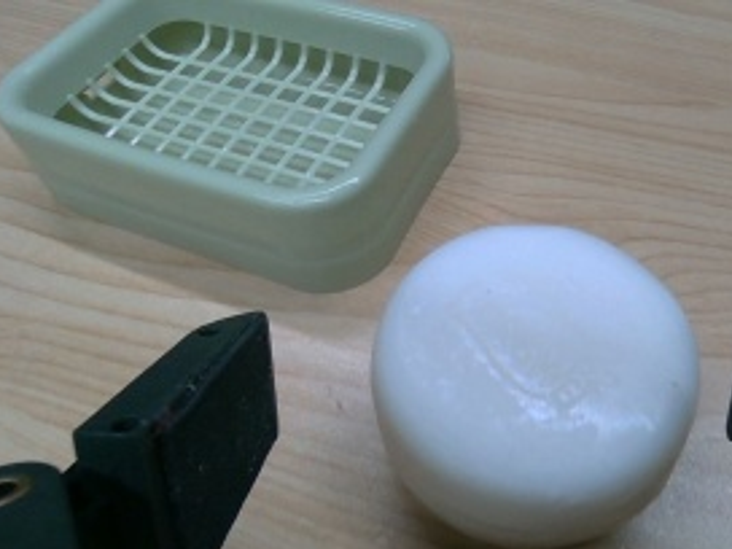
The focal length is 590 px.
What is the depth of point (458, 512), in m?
0.108
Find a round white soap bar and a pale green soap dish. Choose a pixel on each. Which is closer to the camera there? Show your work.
Round white soap bar: at (536, 386), depth ≈ 10.7 cm
Pale green soap dish: at (232, 127), depth ≈ 18.2 cm
Compare the depths: 10.7 < 18.2
Answer: round white soap bar
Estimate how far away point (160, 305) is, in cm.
16.5
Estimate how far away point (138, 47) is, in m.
0.198
